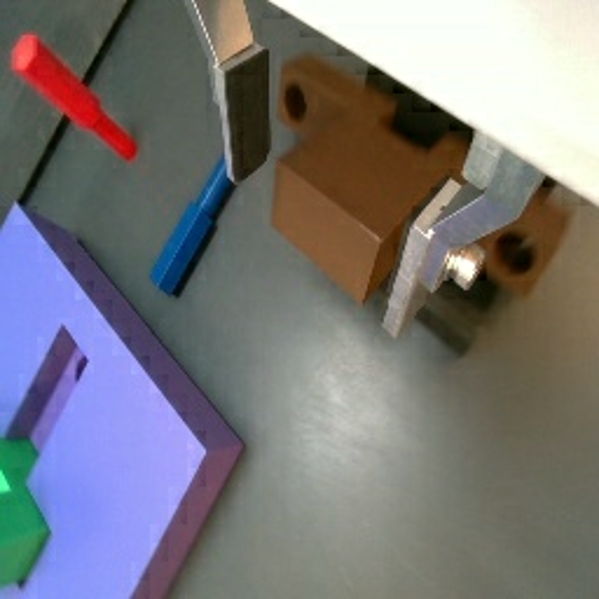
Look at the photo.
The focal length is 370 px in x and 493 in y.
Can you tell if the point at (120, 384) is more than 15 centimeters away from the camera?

Yes.

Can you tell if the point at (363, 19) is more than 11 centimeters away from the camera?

No.

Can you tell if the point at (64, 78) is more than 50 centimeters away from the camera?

No.

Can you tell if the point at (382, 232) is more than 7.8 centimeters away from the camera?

Yes.

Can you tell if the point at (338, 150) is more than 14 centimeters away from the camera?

Yes.

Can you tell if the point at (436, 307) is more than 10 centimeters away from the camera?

Yes.

